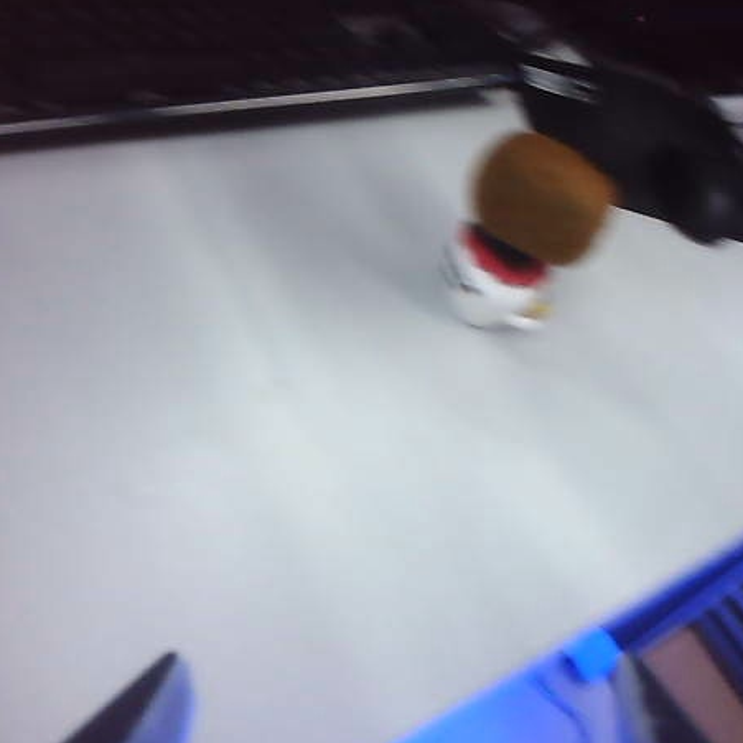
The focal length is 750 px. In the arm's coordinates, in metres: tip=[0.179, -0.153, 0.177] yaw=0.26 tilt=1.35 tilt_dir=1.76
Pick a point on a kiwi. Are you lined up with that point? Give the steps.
Kiwi: pixel (542, 195)
Where the gripper would land, going straight down: below the picture
Gap right in the picture: about 0.064 m
Gap up in the picture: about 0.264 m
Picture right, in the arm's axes = (cos(yaw), sin(yaw)) = (cos(0.26), sin(0.26)) = (0.966, 0.257)
Picture up, in the arm's axes = (-sin(yaw), cos(yaw)) = (-0.257, 0.966)
Move = gap right * picture right + gap up * picture up = 0.064 * (0.966, 0.257) + 0.264 * (-0.257, 0.966) = (-0.006, 0.271) m
Goal = tip + move = (0.179, -0.153) + (-0.006, 0.271) = (0.173, 0.118) m
Length of the move = sqrt((-0.006)^2 + 0.271^2) = 0.271 m
Lined up (within 0.02 m)? 0.271 >= 0.02, so no
